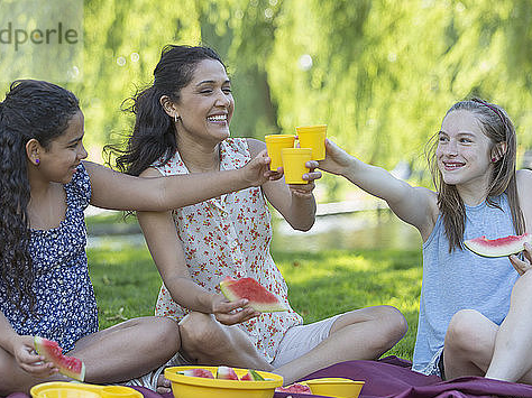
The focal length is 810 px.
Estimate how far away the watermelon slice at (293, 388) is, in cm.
325.0
